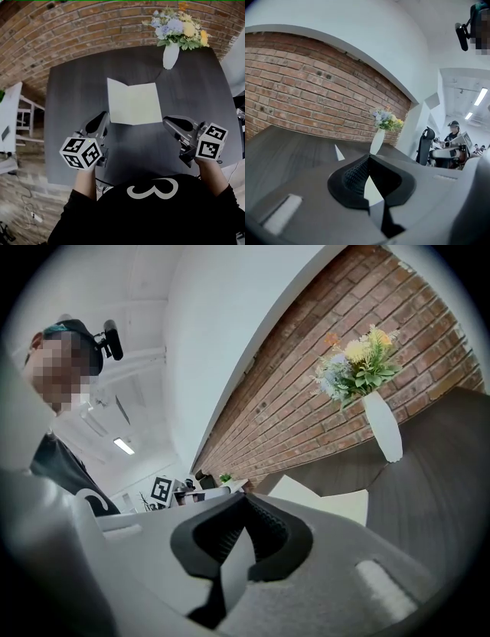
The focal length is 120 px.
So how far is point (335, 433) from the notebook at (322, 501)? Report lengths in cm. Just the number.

33.6

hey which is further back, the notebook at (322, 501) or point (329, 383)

notebook at (322, 501)

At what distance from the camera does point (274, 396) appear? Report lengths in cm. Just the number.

62.1

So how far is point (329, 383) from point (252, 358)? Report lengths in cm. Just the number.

51.8

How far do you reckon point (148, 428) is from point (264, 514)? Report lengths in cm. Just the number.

408.4

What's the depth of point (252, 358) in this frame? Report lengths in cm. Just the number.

60.0

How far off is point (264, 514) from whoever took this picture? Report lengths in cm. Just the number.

7.7

